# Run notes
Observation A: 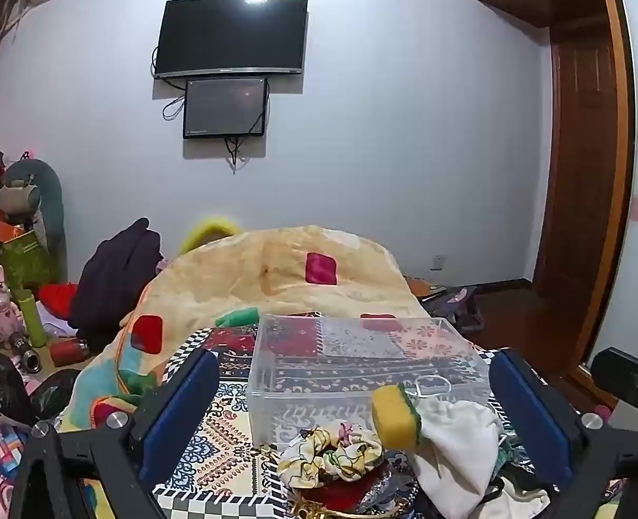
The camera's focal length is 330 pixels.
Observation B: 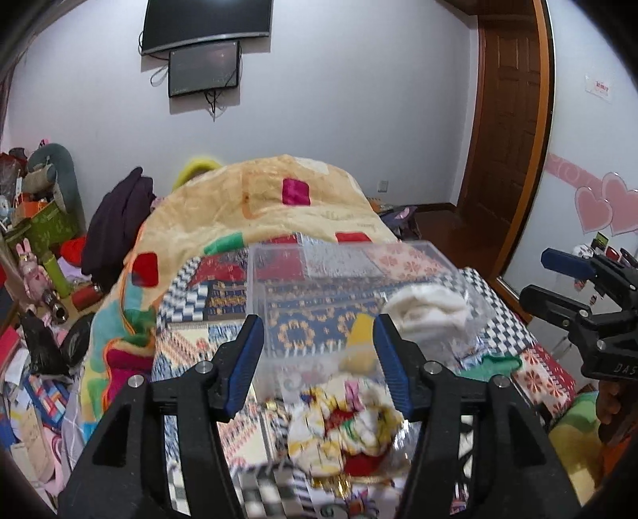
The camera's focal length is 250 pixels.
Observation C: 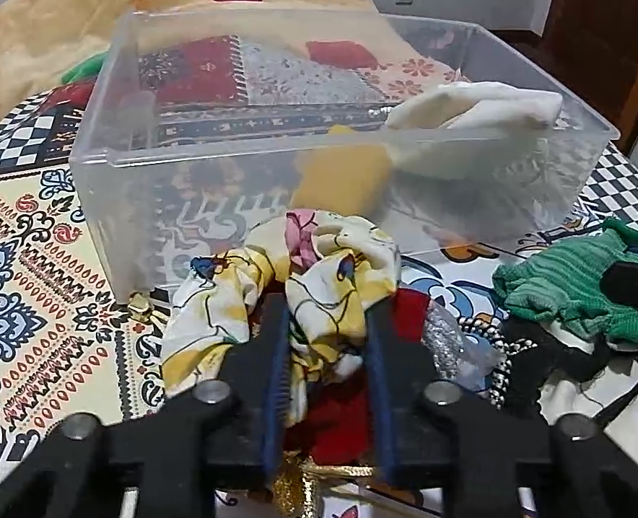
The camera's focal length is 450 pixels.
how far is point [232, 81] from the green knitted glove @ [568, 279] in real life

Around 239 mm.

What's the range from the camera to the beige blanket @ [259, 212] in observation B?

Around 638 mm.

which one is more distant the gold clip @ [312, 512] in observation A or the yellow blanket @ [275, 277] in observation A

The yellow blanket.

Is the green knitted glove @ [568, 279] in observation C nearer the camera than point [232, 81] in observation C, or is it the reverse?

The green knitted glove @ [568, 279] in observation C.

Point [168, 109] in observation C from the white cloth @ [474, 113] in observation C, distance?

Around 205 mm.

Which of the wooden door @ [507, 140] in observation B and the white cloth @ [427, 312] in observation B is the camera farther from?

The wooden door.

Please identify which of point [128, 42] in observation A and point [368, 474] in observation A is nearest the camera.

Point [368, 474] in observation A.

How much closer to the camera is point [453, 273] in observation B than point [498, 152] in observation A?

1489 mm.

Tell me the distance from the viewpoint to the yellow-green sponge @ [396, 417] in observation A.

Around 217 mm.

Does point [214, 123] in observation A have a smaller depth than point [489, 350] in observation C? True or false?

False.

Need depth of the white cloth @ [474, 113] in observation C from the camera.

Around 182 mm.

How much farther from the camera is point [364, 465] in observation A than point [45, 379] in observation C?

50 mm.

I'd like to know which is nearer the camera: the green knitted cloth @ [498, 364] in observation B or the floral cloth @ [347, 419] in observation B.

The floral cloth.

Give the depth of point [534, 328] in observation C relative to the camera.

Around 169 mm.

